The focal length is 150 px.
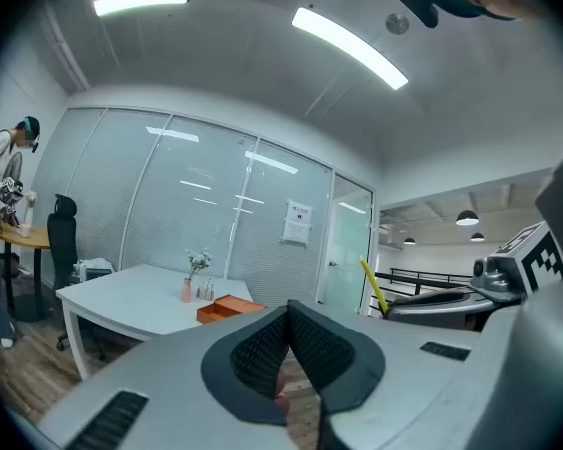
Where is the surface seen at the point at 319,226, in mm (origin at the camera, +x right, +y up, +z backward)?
(488, -19, -1899)

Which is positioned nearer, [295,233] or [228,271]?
[228,271]

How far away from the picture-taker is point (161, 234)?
1285 millimetres

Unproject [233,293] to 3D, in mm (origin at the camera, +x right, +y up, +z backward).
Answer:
(-372, -523, -1076)

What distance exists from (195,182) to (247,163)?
0.607 m

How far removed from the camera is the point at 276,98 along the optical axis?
1.882m

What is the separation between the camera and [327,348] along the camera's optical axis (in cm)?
5.8

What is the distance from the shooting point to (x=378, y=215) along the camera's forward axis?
91.35 inches

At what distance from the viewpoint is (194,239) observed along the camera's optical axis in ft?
4.569

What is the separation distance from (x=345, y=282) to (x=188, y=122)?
301.4cm

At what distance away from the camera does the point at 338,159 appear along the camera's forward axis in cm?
213.4

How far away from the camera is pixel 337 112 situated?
84.27 inches

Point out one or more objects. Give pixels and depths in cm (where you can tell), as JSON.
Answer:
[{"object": "open orange box", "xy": [229, 310], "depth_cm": 67.8}, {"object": "white table", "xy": [120, 295]}]

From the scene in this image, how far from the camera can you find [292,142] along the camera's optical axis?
1.890m

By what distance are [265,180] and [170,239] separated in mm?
1186

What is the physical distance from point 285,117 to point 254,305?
2293 mm
